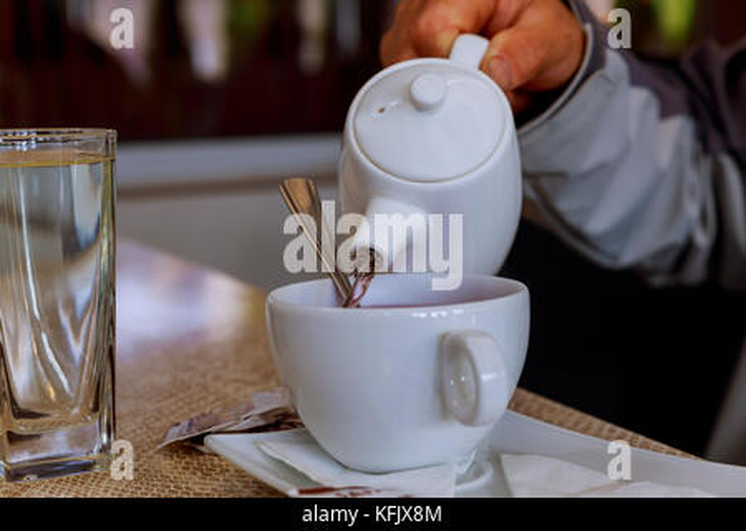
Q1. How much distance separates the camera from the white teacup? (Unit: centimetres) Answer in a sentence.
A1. Its depth is about 51.0 cm.

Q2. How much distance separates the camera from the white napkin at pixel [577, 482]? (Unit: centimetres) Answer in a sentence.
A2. Its depth is about 51.4 cm.

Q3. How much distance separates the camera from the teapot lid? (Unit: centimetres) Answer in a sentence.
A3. Its depth is about 57.7 cm.

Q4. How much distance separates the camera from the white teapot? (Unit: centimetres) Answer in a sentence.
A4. Its depth is about 57.9 cm.

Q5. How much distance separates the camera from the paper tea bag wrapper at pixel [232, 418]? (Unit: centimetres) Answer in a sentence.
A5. Its depth is about 59.3 cm.

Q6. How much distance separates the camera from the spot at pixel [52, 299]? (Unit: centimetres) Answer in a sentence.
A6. Its depth is about 56.4 cm.

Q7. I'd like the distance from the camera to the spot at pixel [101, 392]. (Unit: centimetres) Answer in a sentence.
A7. I'd say 58.0 cm.

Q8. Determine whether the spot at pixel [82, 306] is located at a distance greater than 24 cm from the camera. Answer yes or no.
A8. Yes

